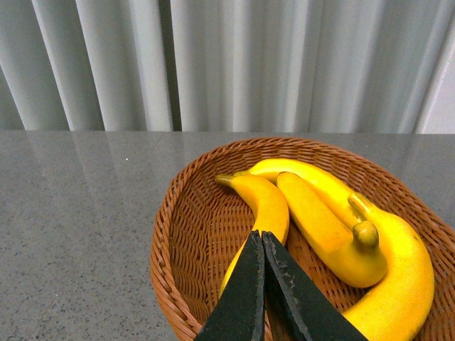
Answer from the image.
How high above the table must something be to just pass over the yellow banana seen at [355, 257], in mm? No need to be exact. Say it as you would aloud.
One hundred one millimetres.
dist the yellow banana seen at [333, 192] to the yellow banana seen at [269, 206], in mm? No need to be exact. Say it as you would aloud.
Eighty-six millimetres.
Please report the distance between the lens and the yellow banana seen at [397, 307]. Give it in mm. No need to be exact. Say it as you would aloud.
One hundred eighty-eight millimetres.
